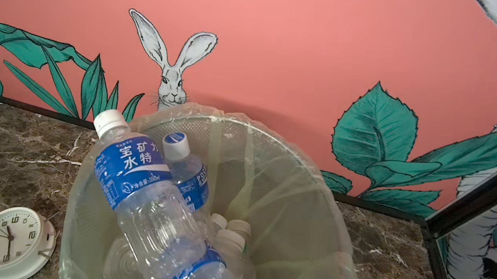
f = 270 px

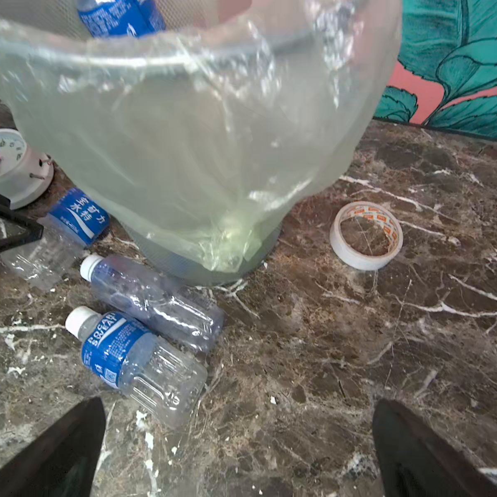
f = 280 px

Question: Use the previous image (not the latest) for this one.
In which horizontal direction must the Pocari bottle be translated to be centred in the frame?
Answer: Right.

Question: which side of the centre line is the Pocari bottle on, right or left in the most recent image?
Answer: Left.

